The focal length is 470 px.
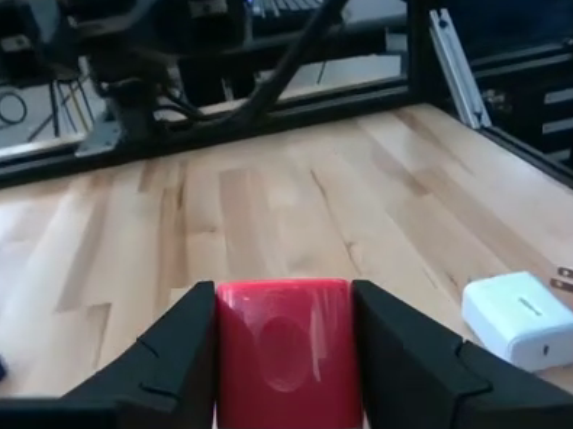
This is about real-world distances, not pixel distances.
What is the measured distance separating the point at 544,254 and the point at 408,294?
0.314ft

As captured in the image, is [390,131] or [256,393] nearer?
[256,393]

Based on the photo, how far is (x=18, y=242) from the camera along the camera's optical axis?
41.9cm

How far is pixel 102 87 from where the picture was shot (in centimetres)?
53.8

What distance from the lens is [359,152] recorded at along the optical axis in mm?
494

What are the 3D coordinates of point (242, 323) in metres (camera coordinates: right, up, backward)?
(-0.008, -0.020, -0.084)

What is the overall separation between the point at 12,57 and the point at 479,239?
0.360 metres

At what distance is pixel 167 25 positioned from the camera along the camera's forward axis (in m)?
0.321

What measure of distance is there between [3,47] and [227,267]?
0.754ft

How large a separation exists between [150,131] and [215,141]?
8.0 centimetres

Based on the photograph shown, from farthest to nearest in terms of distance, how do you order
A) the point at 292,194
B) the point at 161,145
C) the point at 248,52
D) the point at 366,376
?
the point at 248,52 → the point at 161,145 → the point at 292,194 → the point at 366,376

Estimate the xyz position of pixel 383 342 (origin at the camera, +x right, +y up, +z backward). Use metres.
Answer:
(0.017, -0.023, -0.084)

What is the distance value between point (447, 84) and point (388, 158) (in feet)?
0.509

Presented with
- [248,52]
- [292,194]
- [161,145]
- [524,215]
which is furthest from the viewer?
[248,52]

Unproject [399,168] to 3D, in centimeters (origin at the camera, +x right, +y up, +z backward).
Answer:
(10.4, 4.3, -44.9)

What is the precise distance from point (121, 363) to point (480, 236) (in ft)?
1.043

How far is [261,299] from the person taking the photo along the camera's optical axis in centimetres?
8.6

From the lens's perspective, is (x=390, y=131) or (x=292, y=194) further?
(x=390, y=131)

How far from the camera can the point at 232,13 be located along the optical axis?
13.16 inches

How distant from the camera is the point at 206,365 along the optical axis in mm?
78

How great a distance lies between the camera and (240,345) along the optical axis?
0.273ft

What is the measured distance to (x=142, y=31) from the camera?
0.300 meters
